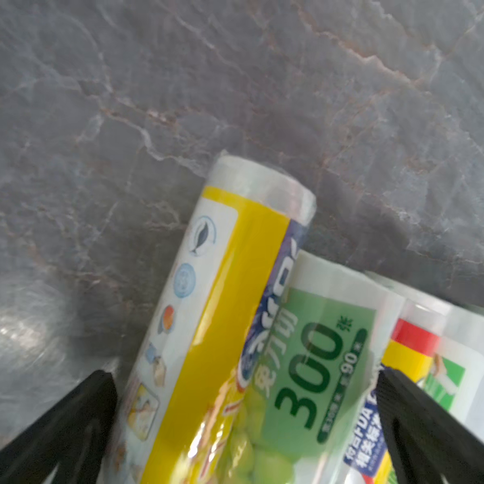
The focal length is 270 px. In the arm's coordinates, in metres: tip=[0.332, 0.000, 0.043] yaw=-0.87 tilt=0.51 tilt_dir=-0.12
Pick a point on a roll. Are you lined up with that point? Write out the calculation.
Roll: at (208, 335)
Spot straight below the gripper: (241, 389)
Offset right in the picture ≈ -0.015 m
Offset up in the picture ≈ 0.027 m
Picture right, in the arm's axes = (cos(yaw), sin(yaw)) = (cos(-0.87), sin(-0.87)) = (0.645, -0.764)
Picture up, in the arm's axes = (-sin(yaw), cos(yaw)) = (0.764, 0.645)
Move = offset right × picture right + offset up × picture up = -0.015 × (0.645, -0.764) + 0.027 × (0.764, 0.645) = (0.011, 0.029) m
Target = tip + move = (0.332, 0.000) + (0.011, 0.029) = (0.343, 0.029) m
Distance to move = √(0.011² + 0.029²) = 0.031 m
Lined up (within 0.02 m)? 0.031 ≥ 0.02, so no
